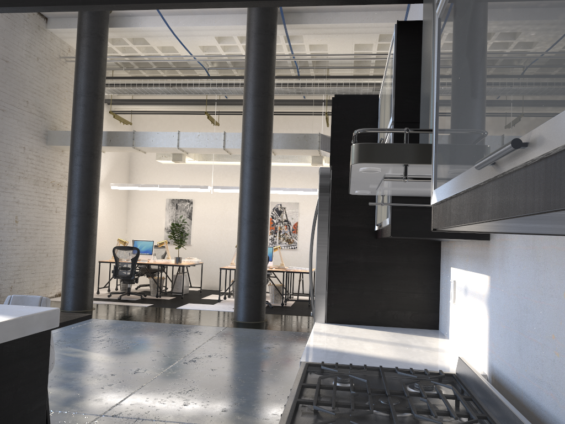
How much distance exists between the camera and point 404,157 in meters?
1.10

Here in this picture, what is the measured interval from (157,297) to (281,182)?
4.30 meters

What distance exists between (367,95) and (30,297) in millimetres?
2350

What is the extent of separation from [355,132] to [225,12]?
8559mm

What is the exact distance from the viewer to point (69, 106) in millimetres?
10200

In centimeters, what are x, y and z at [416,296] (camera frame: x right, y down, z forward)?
(74, 42, 269)

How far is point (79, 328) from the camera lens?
6842mm

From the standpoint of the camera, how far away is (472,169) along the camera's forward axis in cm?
62

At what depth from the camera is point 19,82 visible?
8636mm

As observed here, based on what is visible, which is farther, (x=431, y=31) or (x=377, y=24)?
(x=377, y=24)

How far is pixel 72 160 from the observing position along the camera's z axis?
850 cm

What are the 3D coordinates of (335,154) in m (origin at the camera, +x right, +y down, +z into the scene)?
(0.30, -0.37, 2.79)

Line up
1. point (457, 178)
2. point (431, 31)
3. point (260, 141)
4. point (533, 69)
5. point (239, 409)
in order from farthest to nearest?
point (260, 141), point (239, 409), point (431, 31), point (457, 178), point (533, 69)

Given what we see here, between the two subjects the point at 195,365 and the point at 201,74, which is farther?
the point at 201,74

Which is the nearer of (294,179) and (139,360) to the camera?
(139,360)

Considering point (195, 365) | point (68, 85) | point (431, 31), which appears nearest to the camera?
point (431, 31)

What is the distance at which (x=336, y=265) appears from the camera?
2.76 meters

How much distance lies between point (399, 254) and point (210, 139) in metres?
6.88

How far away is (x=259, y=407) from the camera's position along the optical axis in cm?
391

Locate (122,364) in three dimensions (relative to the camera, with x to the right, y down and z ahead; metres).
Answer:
(-1.65, 1.49, 5.04)

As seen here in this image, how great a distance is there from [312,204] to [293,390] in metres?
11.0

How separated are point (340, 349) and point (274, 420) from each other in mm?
1854

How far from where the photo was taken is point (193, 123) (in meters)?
13.0
